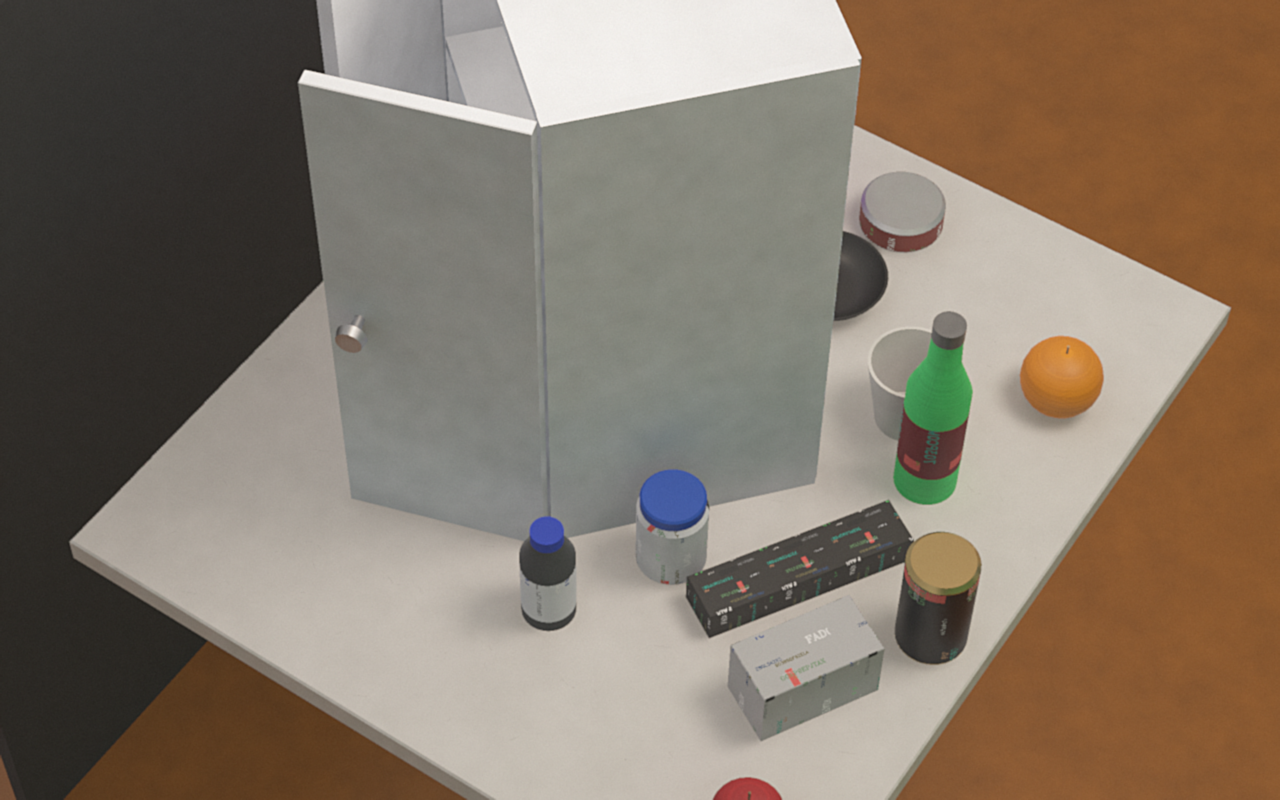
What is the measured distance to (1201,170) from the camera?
3787 mm

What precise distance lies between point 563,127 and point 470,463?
45.4 centimetres

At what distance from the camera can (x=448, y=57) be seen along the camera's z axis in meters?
2.520

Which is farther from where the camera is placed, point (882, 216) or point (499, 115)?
point (882, 216)

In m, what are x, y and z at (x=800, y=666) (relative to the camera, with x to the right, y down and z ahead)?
(0.138, 0.230, 2.343)

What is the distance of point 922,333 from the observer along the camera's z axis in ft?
8.384

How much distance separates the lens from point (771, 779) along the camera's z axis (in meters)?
2.356

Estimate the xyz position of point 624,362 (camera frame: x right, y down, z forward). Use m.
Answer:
(-0.013, -0.032, 2.321)

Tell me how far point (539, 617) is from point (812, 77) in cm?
59.5

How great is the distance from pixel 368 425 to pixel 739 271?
1.263ft

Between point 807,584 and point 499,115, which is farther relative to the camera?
point 807,584

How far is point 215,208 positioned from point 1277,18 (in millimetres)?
1816

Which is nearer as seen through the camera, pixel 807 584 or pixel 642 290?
pixel 642 290

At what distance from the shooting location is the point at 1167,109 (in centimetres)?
385.8

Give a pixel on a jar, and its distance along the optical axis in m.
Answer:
(672,526), 2.401 m

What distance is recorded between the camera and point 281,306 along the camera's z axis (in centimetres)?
306.6

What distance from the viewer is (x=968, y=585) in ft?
7.667

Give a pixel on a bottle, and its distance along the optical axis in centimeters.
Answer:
[935, 417], 242.7 centimeters

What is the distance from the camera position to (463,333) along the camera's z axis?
2278 millimetres
